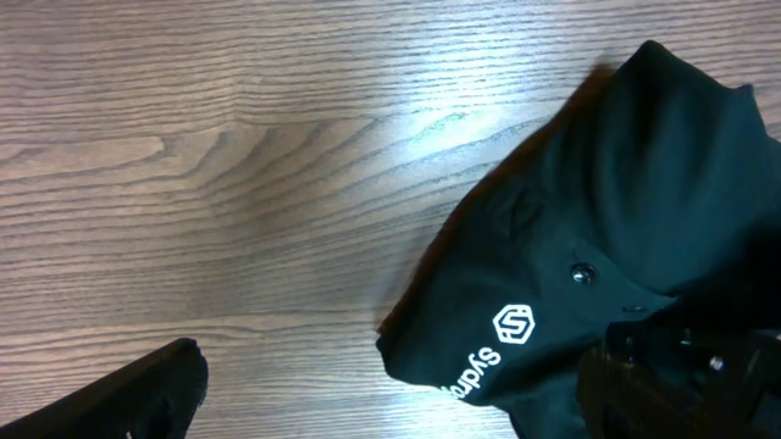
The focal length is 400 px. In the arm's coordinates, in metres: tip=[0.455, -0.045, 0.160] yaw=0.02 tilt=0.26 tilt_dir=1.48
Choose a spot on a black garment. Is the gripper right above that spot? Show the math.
Black garment: at (632, 209)
Spot straight below the gripper: (382, 223)
Offset right in the picture ~ 0.137 m
Offset up in the picture ~ 0.017 m
Picture right, in the arm's axes = (cos(yaw), sin(yaw)) = (cos(0.02), sin(0.02)) = (1.000, 0.020)
Picture up, in the arm's axes = (-sin(yaw), cos(yaw)) = (-0.020, 1.000)
Move = offset right * picture right + offset up * picture up = 0.137 * (1.000, 0.020) + 0.017 * (-0.020, 1.000) = (0.137, 0.020) m
Goal = tip + move = (0.455, -0.045) + (0.137, 0.020) = (0.592, -0.025) m
Length of the move = sqrt(0.137**2 + 0.020**2) = 0.138 m
Lined up (within 0.02 m)? 0.138 >= 0.02, so no
